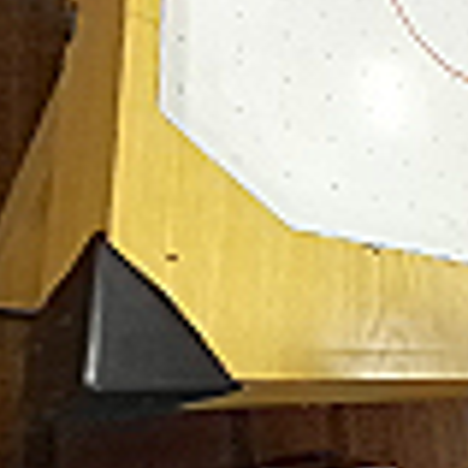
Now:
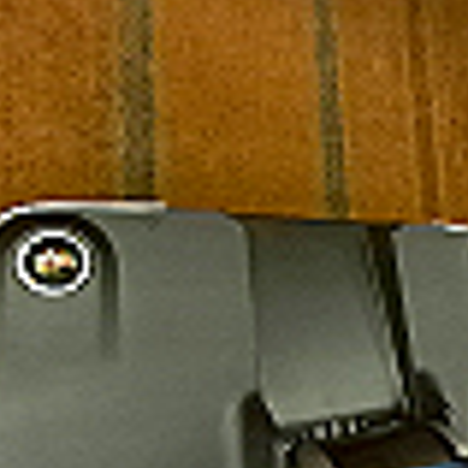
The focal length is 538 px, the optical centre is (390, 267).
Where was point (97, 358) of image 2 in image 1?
out of view
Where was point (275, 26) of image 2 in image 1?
hidden
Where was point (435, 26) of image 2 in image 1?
hidden
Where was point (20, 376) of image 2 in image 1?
out of view
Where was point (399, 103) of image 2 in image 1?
hidden
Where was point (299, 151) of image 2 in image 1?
hidden
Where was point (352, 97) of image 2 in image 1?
hidden
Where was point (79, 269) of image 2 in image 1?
out of view
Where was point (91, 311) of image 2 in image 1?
out of view
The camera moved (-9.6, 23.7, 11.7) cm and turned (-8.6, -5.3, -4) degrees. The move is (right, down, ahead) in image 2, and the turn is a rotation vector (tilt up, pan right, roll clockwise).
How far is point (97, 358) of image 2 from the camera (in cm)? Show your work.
Match in image 1: out of view, so can't triangulate
Estimated depth ≈ 45.8 cm
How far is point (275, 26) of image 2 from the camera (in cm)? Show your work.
Match in image 1: hidden, so can't triangulate
Estimated depth ≈ 91.8 cm
